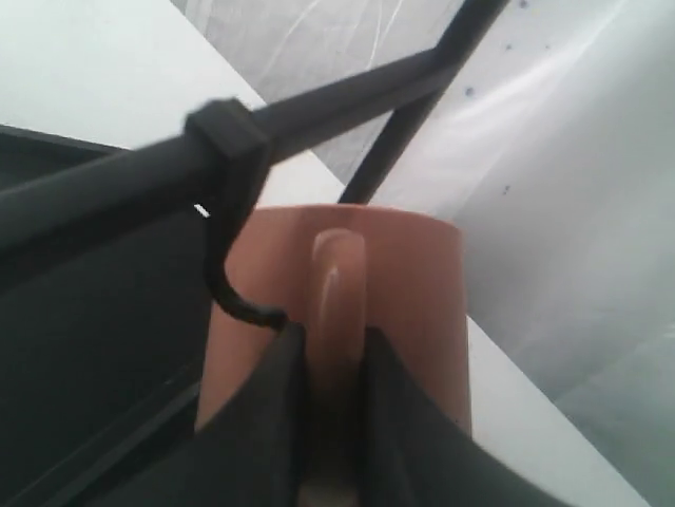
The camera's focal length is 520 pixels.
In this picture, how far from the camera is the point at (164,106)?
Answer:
61.4 cm or so.
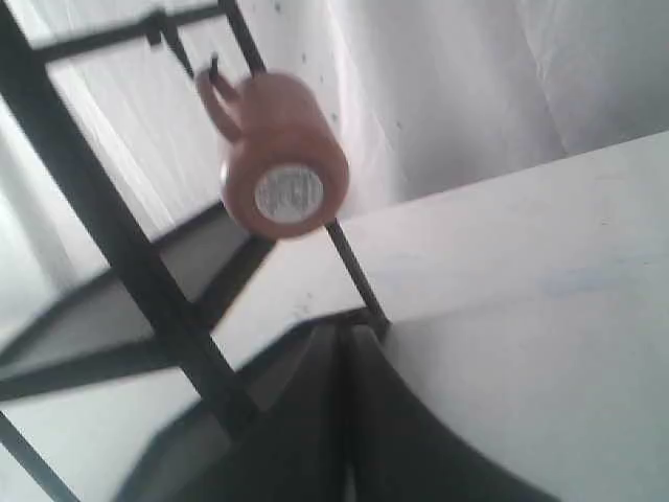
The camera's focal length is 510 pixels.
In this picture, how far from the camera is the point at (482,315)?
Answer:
46.9 cm or so.
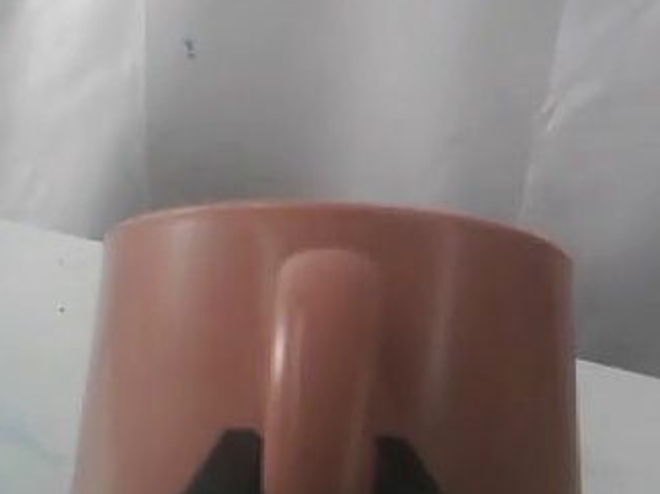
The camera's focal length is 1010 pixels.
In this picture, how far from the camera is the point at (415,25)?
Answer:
57.6 cm or so.
